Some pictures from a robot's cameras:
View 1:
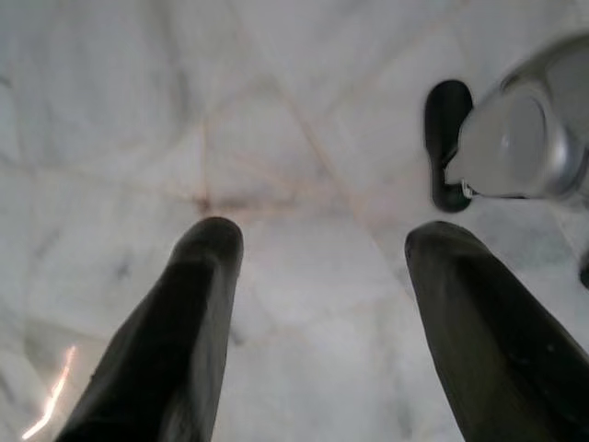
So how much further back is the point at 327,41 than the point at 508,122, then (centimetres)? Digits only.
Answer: 32.1
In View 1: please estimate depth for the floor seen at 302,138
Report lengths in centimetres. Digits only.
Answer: 60.3
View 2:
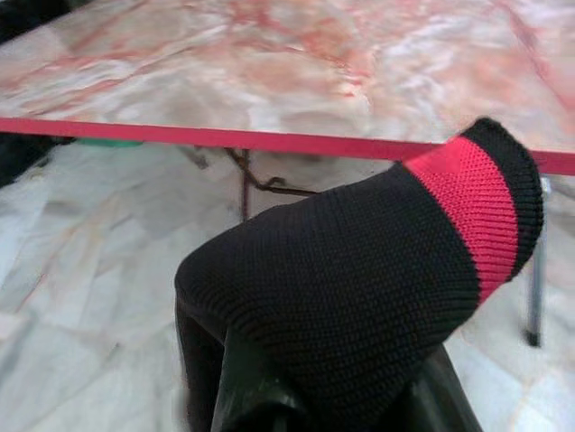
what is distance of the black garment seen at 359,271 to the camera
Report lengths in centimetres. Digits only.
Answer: 6.0
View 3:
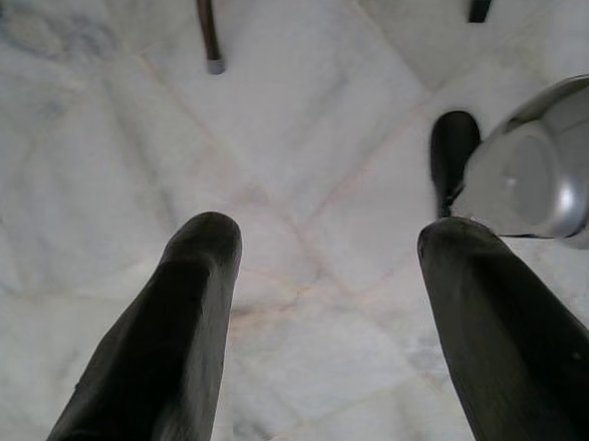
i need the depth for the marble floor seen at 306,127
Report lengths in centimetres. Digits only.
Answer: 60.1
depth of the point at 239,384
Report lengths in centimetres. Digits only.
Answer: 72.1
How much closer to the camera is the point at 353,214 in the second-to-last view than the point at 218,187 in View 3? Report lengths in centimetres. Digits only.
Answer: 57.5
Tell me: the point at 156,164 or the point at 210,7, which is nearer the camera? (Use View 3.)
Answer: point at 210,7
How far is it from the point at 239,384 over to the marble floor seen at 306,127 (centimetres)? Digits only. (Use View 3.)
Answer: 45.5
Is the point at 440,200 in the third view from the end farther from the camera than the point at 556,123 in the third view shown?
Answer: yes
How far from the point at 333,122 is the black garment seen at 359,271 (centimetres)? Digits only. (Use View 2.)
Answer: 22.8
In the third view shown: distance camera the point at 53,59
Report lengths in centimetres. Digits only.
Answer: 63.8
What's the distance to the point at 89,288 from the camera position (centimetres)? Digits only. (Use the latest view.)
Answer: 73.7
